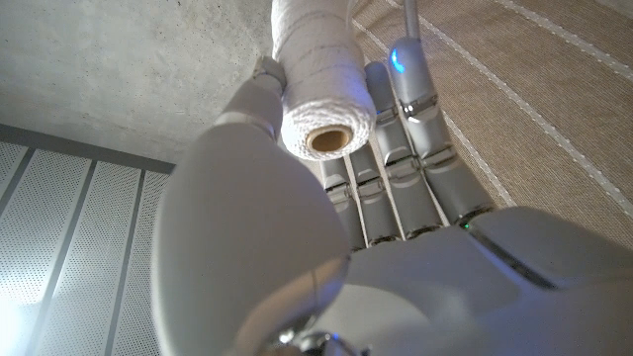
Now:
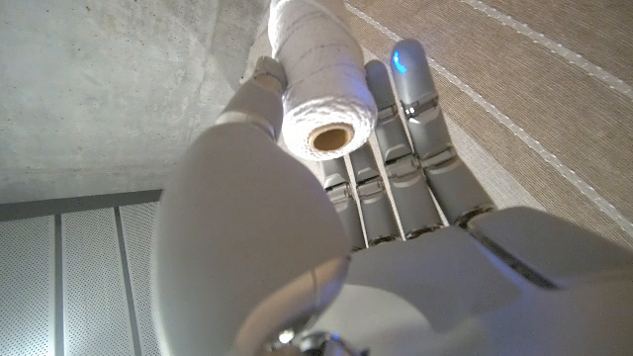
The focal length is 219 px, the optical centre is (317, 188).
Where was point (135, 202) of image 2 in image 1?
[161, 171]
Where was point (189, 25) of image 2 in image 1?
[256, 37]
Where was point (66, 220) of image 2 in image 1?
[100, 167]
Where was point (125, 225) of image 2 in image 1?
[145, 189]
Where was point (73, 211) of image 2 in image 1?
[108, 161]
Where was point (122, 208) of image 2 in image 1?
[148, 172]
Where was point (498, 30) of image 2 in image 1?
[537, 136]
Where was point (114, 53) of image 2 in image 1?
[187, 43]
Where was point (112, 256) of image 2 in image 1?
[125, 213]
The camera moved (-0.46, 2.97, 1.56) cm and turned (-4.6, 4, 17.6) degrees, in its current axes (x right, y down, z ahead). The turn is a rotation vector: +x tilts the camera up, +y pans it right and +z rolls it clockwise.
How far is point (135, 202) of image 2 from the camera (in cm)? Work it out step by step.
In image 1: (161, 171)
Lens distortion: small
Without the rotation = (161, 171) rotated by (4.6, -4, -17.6) degrees = (136, 205)
Shift in y = 205 - 202 = 3 px, too small to triangulate
Depth ≈ 110.4 cm
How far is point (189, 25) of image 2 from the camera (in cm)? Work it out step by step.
In image 1: (256, 37)
Lens distortion: small, but non-square pixels can throw off triangulation
Depth ≈ 79.9 cm
